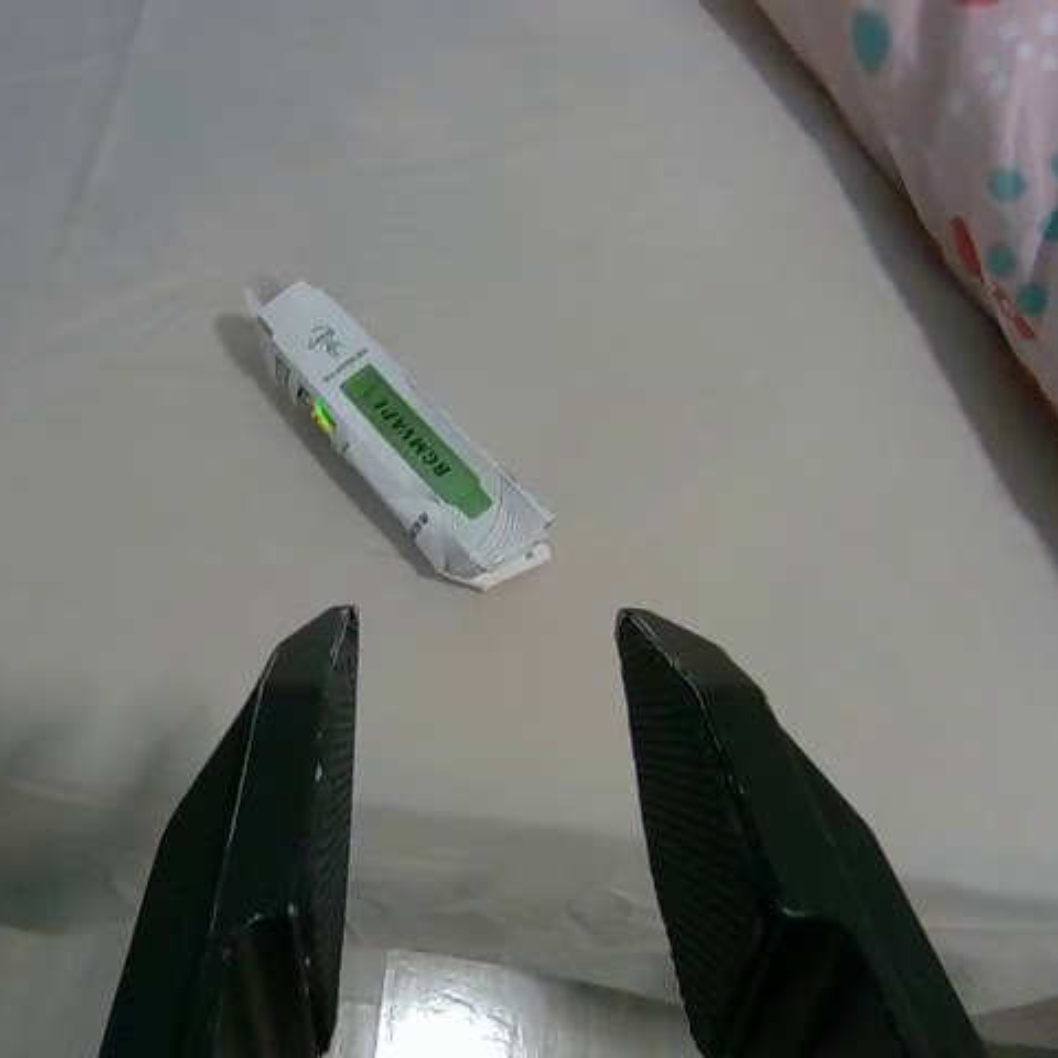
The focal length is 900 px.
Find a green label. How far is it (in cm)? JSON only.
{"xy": [384, 408], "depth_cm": 34.3}
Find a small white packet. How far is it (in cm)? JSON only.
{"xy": [477, 527], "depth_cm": 32.5}
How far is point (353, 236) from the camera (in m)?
0.426
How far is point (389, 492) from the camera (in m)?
0.333
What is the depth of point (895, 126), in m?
0.427
